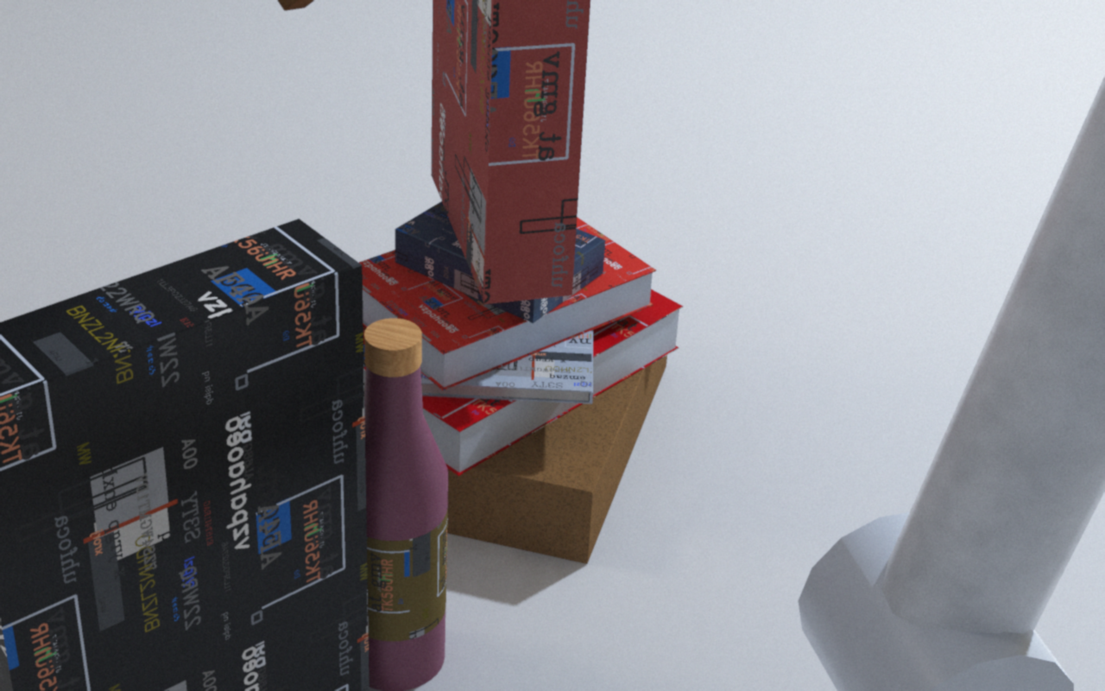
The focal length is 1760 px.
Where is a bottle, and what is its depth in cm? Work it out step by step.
Pixel: (402, 514)
Endpoints: (366, 505), (447, 503)
Span in pixels = √((447 − 366)² + (505 − 503)²) = 81 px
True span ≈ 4.7 cm
Distance from the camera = focal length × true span ÷ span in pixels = 1760 × 4.7 ÷ 81 = 102.1 cm
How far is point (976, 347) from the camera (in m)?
1.355
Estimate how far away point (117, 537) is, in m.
0.826
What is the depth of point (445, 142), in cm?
114.6
